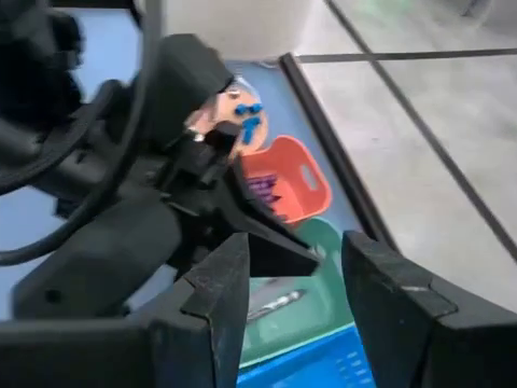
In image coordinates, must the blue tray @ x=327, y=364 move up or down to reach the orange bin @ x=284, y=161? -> up
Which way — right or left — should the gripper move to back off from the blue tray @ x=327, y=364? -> left
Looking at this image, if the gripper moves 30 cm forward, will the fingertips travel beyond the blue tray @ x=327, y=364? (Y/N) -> Y
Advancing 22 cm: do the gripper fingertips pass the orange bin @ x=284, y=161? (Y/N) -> N
